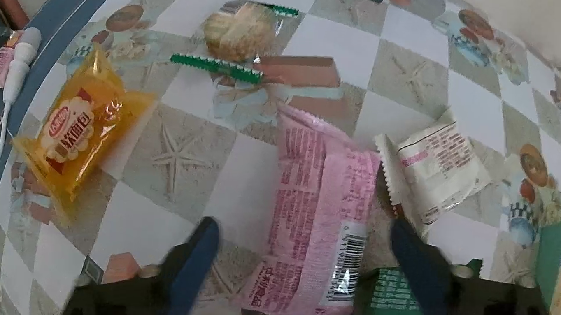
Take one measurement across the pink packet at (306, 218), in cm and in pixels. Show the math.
Actual size ≈ 4.2 cm
Edge pixels: (274, 211), (365, 232)
Size in the image = √((365 - 274)² + (232 - 211)²) = 93 px
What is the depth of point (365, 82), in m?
0.171
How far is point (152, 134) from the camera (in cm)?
14.6
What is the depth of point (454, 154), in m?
0.137
